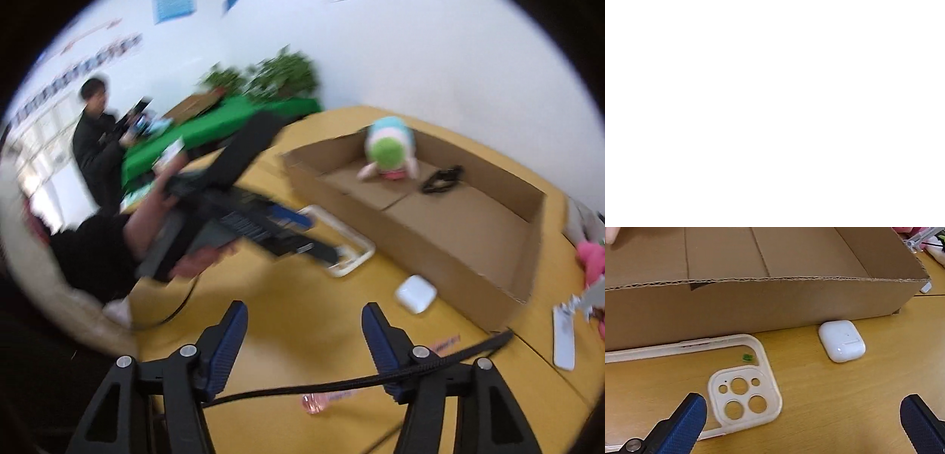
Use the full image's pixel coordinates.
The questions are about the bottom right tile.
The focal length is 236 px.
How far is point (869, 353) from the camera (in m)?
0.253
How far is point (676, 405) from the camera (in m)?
0.143
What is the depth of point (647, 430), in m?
0.123
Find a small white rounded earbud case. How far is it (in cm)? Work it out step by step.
Location: (841, 340)
Endpoints: (832, 321), (851, 360)
Apparent size = √((851 - 832)² + (360 - 321)²) = 43 px
Actual size ≈ 4.2 cm
Depth = focal length × actual size / apparent size = 236 × 4.2 / 43 = 23.1 cm
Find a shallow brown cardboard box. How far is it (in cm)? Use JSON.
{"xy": [692, 303], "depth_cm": 12.6}
